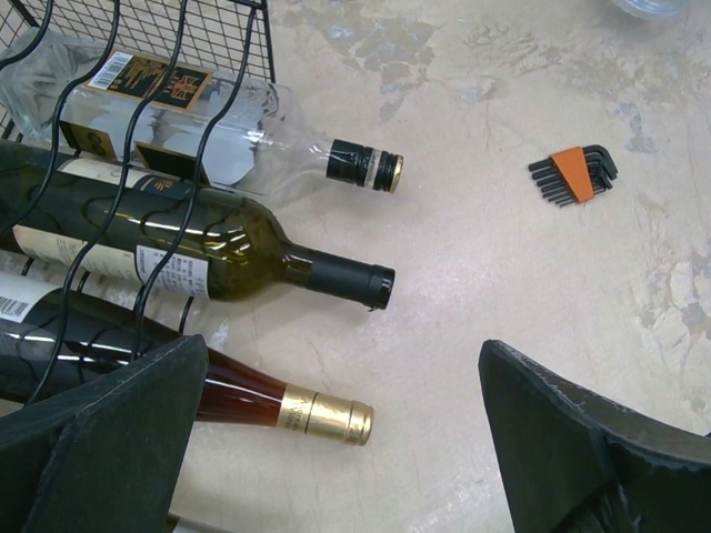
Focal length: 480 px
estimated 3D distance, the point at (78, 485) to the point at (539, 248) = 15.5 in
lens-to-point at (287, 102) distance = 13.4 in
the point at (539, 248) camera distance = 16.3 in
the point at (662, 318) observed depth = 16.2 in
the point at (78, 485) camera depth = 3.3 in
